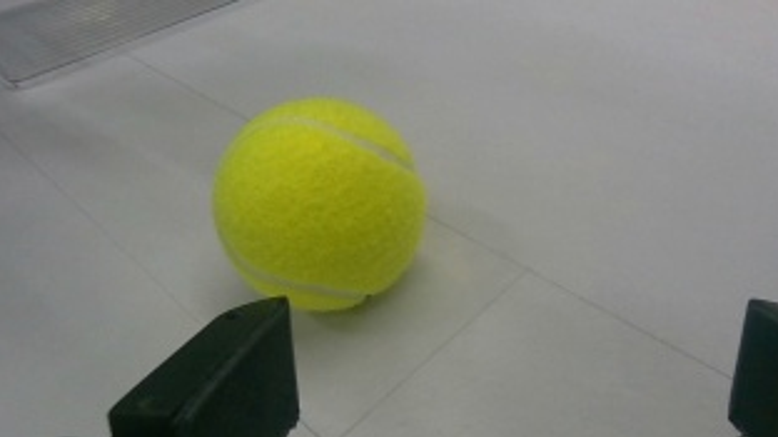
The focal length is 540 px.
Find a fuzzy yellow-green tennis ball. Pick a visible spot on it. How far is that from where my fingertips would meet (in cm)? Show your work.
Where the fingertips would meet: at (505, 330), depth ~ 11.2 cm
Fuzzy yellow-green tennis ball: at (317, 188), depth ~ 14.9 cm
Forward = object depth - fingertip depth = 14.9 - 11.2 = 3.7 cm
Right of the fingertips ~ -4.9 cm
Down from the fingertips ~ -3.7 cm
Straight-line distance = sqrt(forward**2 + right**2 + down**2) = sqrt(3.7**2 + (-4.9)**2 + (-3.7)**2) = 7.2 cm
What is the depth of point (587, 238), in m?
0.21
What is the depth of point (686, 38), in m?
0.32
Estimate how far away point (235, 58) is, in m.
0.34
